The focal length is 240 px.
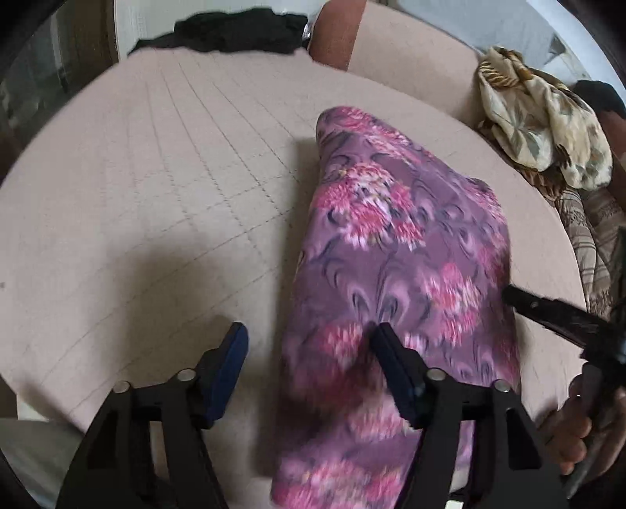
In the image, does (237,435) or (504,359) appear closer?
(237,435)

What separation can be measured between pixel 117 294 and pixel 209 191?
10.1 centimetres

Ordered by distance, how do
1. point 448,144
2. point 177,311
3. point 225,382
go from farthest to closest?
point 448,144
point 177,311
point 225,382

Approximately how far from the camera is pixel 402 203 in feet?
0.46

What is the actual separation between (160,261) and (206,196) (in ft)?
0.20

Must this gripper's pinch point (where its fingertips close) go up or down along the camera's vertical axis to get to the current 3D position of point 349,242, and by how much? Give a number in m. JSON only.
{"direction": "up", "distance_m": 0.045}

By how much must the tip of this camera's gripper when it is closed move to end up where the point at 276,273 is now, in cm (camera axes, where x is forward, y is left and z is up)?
(2.5, 2.3, 2.7)

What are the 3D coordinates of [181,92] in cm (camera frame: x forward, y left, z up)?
(22.8, 17.7, 23.0)

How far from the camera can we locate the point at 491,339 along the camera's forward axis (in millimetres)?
140

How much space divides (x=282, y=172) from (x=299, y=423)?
18.6cm

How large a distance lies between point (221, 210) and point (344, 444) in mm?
165

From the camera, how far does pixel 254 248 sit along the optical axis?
159 millimetres

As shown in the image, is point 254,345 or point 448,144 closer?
point 254,345

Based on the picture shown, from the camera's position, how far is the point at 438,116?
0.41 metres

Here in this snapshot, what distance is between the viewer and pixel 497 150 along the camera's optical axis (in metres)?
0.42

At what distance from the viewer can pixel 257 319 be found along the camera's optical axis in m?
0.14

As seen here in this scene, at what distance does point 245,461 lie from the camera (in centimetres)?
9.6

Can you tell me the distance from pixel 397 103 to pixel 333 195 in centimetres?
38.5

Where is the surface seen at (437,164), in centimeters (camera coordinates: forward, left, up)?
(18.9, -11.7, 9.1)

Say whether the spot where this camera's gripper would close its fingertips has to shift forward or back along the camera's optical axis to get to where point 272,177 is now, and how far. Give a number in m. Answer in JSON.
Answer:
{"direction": "forward", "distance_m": 0.063}

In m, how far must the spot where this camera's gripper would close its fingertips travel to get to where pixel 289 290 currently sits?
0.03

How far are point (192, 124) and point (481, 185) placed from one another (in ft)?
1.06

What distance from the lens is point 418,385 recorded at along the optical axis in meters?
0.07

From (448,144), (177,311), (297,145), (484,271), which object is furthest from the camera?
(448,144)

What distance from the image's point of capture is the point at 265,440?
10.6 cm

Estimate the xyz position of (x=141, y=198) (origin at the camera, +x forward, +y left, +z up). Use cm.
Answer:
(14.5, 13.1, 4.8)

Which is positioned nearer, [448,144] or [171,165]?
[171,165]
